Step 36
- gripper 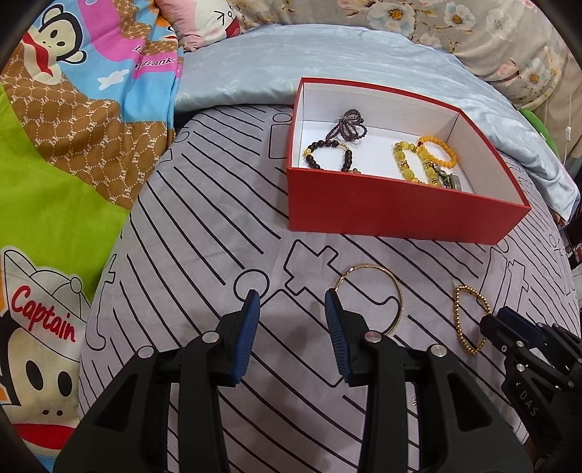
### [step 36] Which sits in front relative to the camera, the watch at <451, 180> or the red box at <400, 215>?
the red box

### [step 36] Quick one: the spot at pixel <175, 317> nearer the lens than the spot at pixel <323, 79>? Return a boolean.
true

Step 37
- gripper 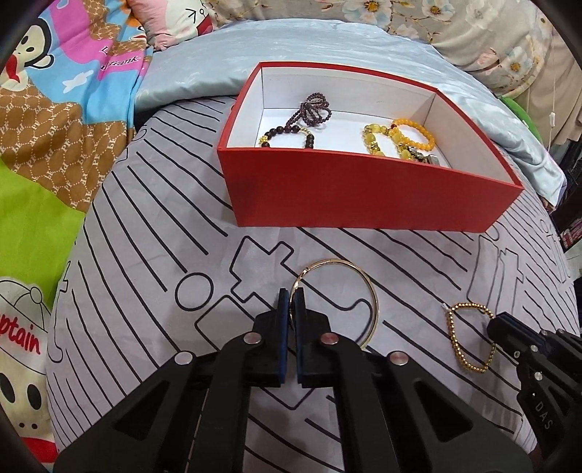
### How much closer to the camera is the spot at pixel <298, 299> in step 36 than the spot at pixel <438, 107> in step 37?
5.2cm

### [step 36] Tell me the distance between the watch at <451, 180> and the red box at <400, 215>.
11.4cm

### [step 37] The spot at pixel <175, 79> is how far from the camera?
23.9cm

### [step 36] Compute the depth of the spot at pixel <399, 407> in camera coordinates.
4.2cm

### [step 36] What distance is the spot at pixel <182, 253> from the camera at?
16.9cm

